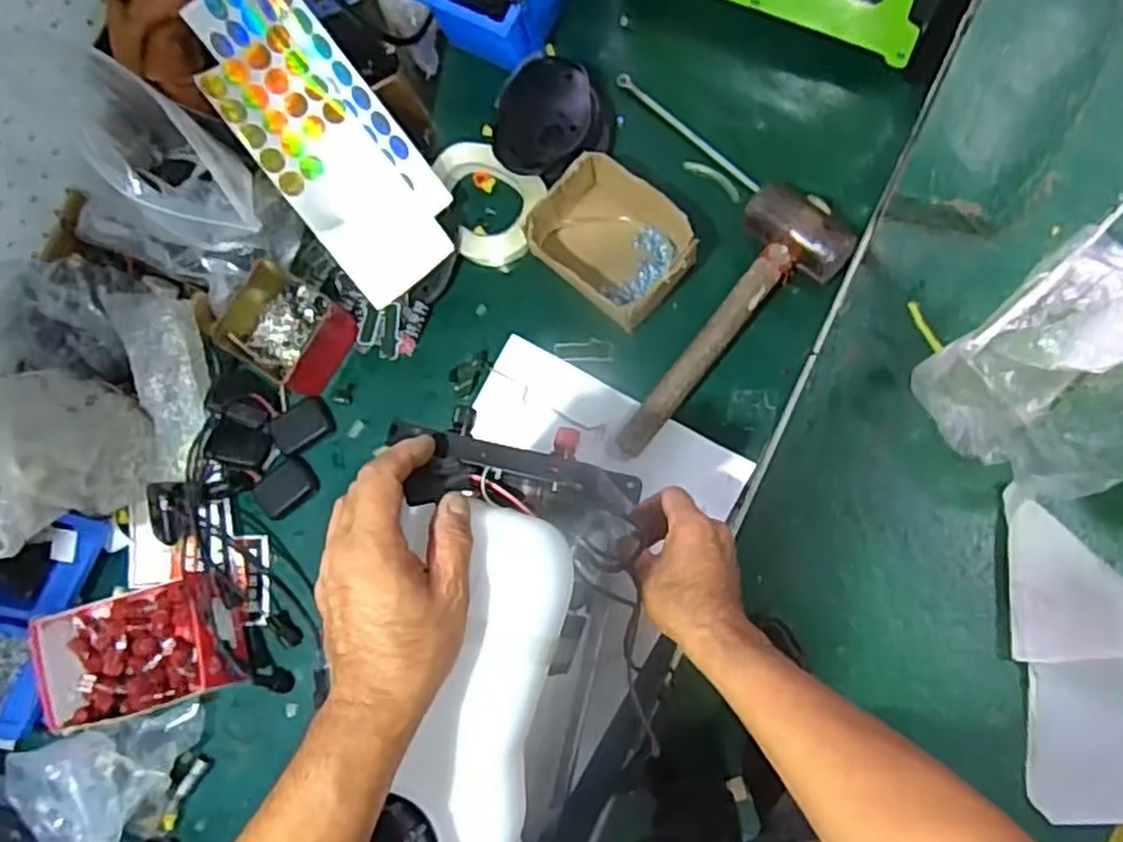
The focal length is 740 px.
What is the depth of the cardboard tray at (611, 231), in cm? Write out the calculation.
Edge pixels: (552, 185), (674, 288)
Actual size ~ 15.1 cm
Size in pixels = sqrt((674 - 552)**2 + (288 - 185)**2) = 160 px
Distance from the camera = focal length * actual size / size in pixels = 740 * 15.1 / 160 = 69.8 cm
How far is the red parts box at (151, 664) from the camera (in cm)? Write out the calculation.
Edge pixels: (38, 681), (245, 621)
Actual size ~ 20.9 cm
Size in pixels = sqrt((245 - 38)**2 + (681 - 621)**2) = 216 px
Distance from the camera = focal length * actual size / size in pixels = 740 * 20.9 / 216 = 71.6 cm
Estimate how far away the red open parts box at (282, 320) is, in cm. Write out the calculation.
Edge pixels: (230, 294), (340, 368)
Actual size ~ 13.2 cm
Size in pixels = sqrt((340 - 230)**2 + (368 - 294)**2) = 133 px
Distance from the camera = focal length * actual size / size in pixels = 740 * 13.2 / 133 = 73.4 cm
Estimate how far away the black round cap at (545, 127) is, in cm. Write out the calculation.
Edge pixels: (547, 55), (547, 185)
Actual size ~ 12.6 cm
Size in pixels = 185 - 55 = 130 px
Distance from the camera = focal length * actual size / size in pixels = 740 * 12.6 / 130 = 71.7 cm
